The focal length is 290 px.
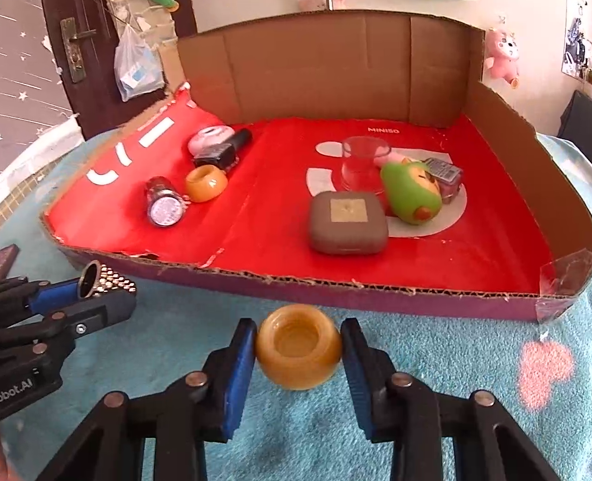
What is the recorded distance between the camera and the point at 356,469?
0.301 ft

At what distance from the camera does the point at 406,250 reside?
0.565ft

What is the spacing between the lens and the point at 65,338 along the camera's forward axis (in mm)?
90

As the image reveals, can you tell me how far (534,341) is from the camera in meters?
0.114

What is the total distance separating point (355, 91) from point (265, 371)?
30.5 centimetres

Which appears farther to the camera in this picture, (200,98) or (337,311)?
(200,98)

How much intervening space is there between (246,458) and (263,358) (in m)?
0.054

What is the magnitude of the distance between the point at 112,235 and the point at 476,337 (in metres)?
0.273

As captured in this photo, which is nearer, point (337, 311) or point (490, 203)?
point (337, 311)

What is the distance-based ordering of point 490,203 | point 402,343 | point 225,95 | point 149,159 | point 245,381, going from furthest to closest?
point 225,95 > point 149,159 > point 490,203 > point 402,343 > point 245,381

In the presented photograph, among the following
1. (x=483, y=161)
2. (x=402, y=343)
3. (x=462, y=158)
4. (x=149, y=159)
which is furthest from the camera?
(x=149, y=159)

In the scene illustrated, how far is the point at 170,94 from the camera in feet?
0.980

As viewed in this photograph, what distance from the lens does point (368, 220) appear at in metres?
0.167

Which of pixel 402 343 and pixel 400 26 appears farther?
pixel 400 26

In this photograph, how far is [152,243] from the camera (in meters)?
0.203

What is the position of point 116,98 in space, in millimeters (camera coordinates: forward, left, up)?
(825, 683, 554)

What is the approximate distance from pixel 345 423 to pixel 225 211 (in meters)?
0.170

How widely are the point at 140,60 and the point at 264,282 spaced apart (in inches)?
43.41

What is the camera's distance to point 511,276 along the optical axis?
0.453ft

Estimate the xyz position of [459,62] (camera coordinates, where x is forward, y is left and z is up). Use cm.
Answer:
(23.0, -17.8, 19.9)

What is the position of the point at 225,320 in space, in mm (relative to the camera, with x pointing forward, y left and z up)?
(154, 40, -46)

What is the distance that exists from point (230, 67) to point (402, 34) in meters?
0.205

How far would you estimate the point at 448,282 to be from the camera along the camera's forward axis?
15.0 centimetres
